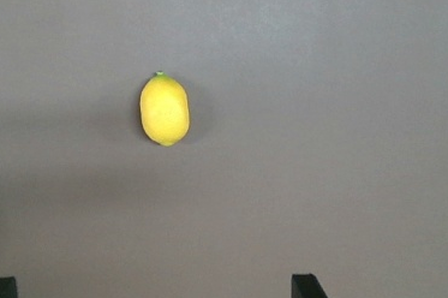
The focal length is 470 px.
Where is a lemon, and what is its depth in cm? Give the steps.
Pixel: (163, 97)
Edges: (159, 72), (168, 146)
Size in the image = sqrt((168 - 159)^2 + (146 - 72)^2) = 75 px
Actual size: about 9.2 cm
Distance from the camera = focal length * actual size / size in the image = 470 * 9.2 / 75 = 57.7 cm
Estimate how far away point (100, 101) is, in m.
0.61
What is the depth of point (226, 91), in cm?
61.1
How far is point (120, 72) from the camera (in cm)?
60.3
